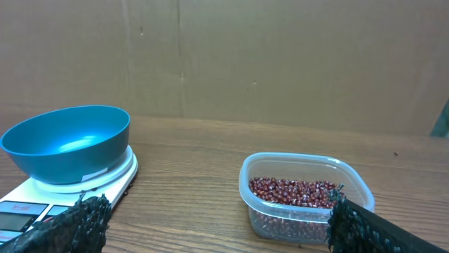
What's the fingertip-to-target distance if the target is the white scale at column 38, row 200?
a) 59.3 cm
b) 34.3 cm
b

How far am I from the blue bowl at column 86, row 126, measured at the fingertips?
a) 41.1 cm
b) 19.2 cm
a

